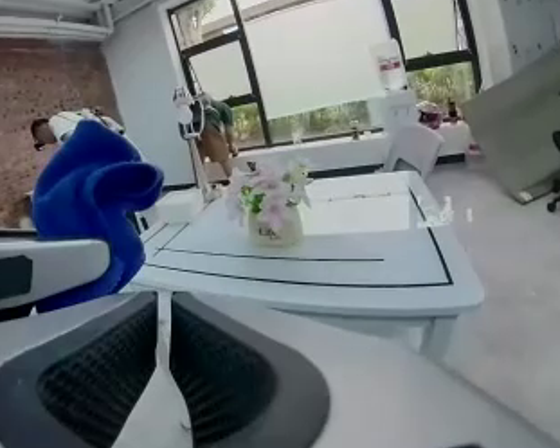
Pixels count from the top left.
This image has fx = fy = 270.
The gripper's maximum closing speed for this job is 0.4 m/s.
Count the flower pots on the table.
One flower pot.
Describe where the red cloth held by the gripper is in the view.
The cloth is blue, not red; it's on the left.
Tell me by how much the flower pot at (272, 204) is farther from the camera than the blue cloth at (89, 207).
0.4 m
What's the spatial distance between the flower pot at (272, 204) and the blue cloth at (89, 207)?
0.4 m
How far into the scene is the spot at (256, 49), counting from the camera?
3.0 m
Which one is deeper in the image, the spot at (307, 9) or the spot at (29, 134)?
The spot at (307, 9)
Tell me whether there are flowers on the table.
Yes, there are.
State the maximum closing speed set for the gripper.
The gripper's maximum closing speed is 0.4 m/s.
